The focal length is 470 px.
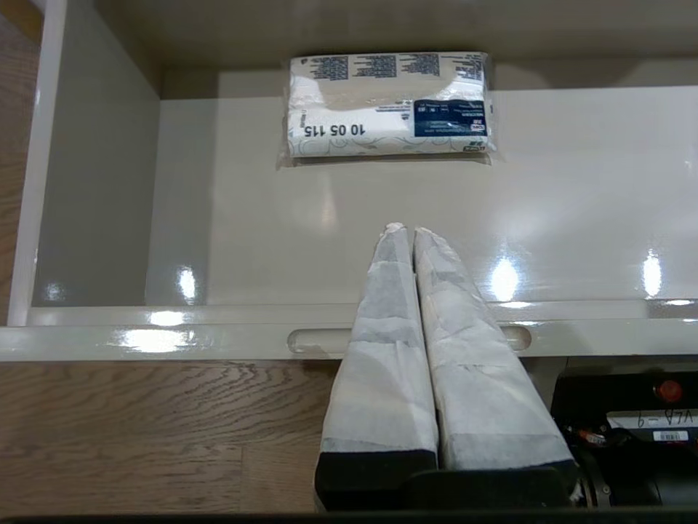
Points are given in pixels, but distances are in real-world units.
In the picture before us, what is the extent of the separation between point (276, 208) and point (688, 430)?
555 millimetres

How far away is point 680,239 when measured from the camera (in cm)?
45.2

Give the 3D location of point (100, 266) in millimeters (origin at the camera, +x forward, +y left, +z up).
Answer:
(413, 210, -3)

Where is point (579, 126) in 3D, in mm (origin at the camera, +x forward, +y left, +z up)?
(485, -241, 140)

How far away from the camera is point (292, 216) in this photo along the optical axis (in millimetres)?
485

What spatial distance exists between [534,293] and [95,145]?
41.2 centimetres

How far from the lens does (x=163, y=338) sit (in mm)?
256

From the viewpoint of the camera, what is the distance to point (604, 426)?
22.20 inches

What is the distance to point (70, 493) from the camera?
0.831m

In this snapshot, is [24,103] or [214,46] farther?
[24,103]

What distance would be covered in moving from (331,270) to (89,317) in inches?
8.54

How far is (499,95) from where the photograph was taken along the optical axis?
1.635ft

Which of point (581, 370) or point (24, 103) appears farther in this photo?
point (24, 103)

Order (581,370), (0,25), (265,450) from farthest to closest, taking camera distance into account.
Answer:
1. (0,25)
2. (265,450)
3. (581,370)

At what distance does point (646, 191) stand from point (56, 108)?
52.8 cm

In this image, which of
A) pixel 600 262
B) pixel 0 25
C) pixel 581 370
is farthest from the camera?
pixel 0 25

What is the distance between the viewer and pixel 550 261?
0.457m

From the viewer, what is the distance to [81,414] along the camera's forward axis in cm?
86.1

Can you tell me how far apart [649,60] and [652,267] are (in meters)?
0.225

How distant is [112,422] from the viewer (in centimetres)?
85.4

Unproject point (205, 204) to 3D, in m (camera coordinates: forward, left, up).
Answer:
(0.494, 0.145, 0.058)

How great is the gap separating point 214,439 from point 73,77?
642mm

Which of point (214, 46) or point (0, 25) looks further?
point (0, 25)
